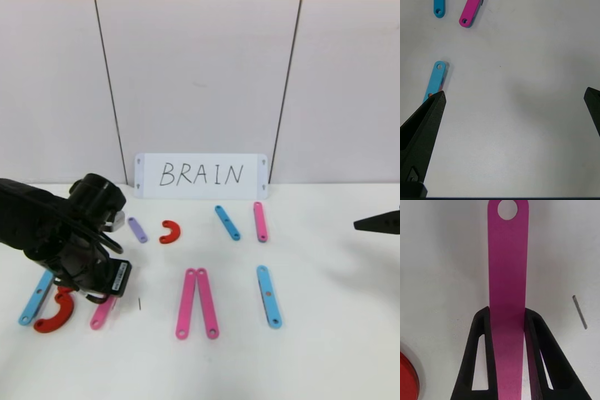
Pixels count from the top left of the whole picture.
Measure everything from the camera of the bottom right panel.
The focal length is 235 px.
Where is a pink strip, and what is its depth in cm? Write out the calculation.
Position in the image: (508, 287)
Endpoints: (489, 309), (525, 309)
Apparent span = 525 - 489 = 36 px
Actual span ≈ 1.8 cm
Depth = focal length * actual span / apparent span = 235 * 1.8 / 36 = 11.8 cm
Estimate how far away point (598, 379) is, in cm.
16.6
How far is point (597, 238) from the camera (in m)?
0.131
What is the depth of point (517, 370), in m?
0.132
